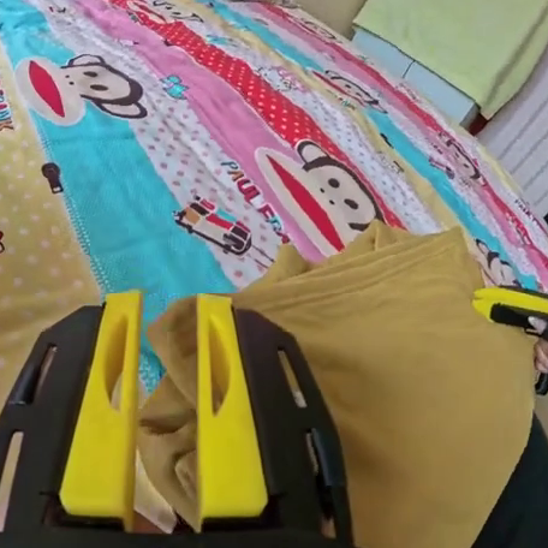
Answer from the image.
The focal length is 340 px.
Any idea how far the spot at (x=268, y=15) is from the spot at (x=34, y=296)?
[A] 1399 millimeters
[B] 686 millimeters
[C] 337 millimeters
[A] 1399 millimeters
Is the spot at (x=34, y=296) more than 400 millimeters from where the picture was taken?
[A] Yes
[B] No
[B] No
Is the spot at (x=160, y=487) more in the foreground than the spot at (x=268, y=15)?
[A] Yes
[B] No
[A] Yes
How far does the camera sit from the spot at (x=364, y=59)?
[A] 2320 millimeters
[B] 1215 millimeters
[B] 1215 millimeters
